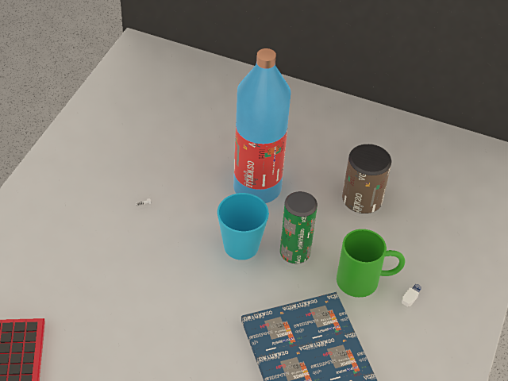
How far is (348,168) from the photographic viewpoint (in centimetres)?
163.2

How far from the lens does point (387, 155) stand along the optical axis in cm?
162.5

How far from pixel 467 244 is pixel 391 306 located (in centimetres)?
19.9

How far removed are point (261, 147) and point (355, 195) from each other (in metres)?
0.198

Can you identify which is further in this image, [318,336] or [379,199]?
[379,199]

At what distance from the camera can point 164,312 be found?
1525mm

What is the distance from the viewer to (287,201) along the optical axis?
1.516 m

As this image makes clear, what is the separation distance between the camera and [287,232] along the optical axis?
60.83 inches

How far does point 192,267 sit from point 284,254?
0.157 m

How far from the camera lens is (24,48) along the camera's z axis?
324.5 centimetres

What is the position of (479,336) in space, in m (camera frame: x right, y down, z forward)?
(0.363, 0.235, 1.521)

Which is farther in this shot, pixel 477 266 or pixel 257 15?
pixel 257 15

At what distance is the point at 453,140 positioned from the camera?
5.944 feet

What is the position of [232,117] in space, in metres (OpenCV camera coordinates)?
(-0.041, -0.143, 1.829)

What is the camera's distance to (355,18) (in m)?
1.748

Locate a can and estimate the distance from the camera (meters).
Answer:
(298,227), 1.523 meters

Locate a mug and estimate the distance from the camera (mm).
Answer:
(363, 273), 1510 mm

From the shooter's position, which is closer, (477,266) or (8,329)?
(8,329)

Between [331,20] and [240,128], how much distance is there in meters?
0.342
